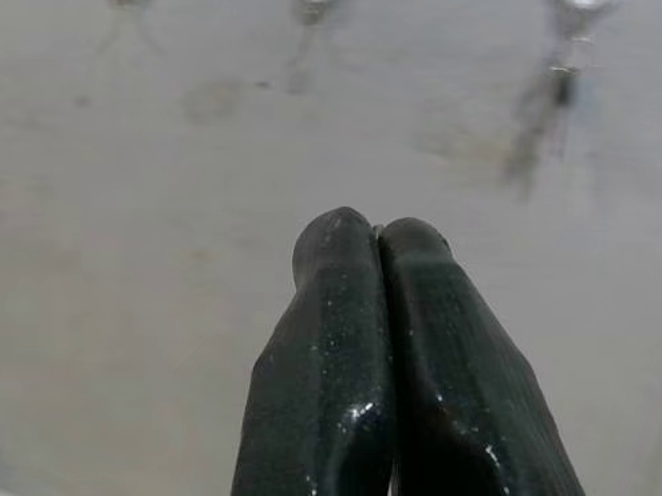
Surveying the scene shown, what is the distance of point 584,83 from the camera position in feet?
1.527

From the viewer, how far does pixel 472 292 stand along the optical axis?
0.071 m

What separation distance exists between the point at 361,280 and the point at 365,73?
49.0cm

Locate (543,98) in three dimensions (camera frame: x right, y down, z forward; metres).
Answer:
(0.190, -0.134, 0.482)

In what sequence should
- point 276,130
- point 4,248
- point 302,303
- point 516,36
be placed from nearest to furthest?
point 302,303 < point 516,36 < point 276,130 < point 4,248

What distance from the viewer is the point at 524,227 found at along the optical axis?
52.9cm

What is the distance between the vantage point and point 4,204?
2.621 ft

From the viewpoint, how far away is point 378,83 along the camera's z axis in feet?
1.732

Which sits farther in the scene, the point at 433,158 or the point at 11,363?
the point at 11,363

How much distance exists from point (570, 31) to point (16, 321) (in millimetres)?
837

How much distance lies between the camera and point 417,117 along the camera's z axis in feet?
1.730

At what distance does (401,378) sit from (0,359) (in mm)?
978

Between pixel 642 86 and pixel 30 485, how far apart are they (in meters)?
1.070

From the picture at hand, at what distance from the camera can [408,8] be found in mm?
495

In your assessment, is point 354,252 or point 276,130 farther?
point 276,130

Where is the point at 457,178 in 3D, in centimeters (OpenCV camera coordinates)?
(12.4, -6.8, 53.5)

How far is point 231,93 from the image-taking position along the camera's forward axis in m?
0.581

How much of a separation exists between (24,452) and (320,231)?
1.035 meters

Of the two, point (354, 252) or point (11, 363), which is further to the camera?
point (11, 363)

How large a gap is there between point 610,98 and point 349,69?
0.239 metres

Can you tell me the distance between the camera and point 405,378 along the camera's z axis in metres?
0.064

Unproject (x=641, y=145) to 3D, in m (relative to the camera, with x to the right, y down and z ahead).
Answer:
(0.271, -0.090, 0.470)

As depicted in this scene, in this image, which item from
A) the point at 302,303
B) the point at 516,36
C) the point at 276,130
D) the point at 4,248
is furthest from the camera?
the point at 4,248
